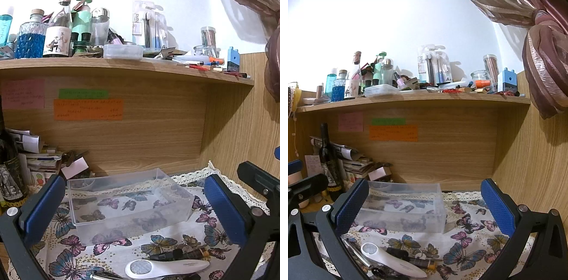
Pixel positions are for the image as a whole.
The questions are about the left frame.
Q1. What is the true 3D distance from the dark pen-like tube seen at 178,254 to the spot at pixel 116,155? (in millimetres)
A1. It's about 363 millimetres.

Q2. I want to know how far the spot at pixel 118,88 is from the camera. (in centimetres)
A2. It's about 47.8 centimetres away.

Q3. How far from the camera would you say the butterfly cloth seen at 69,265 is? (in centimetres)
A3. The camera is 22.0 centimetres from the butterfly cloth seen at 69,265.

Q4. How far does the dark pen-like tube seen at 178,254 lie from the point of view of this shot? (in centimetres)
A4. The depth is 24.5 centimetres.

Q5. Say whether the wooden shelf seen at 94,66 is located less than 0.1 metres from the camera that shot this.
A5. no

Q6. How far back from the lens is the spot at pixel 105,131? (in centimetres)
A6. Looks like 50.4 centimetres.

